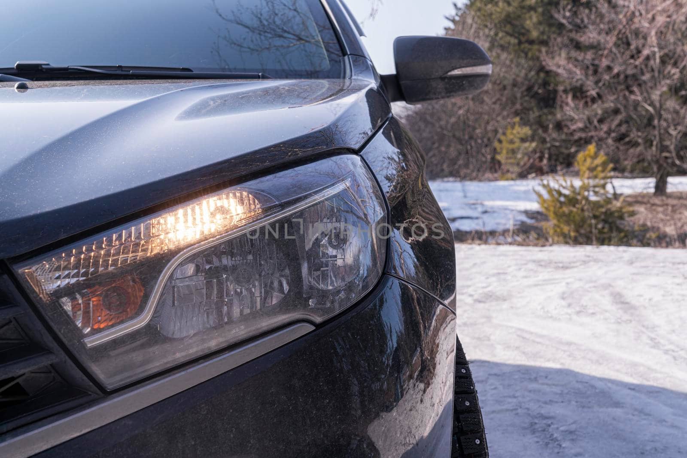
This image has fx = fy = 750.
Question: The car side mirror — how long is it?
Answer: Around 0.27 metres

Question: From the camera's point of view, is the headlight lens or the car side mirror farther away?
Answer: The car side mirror

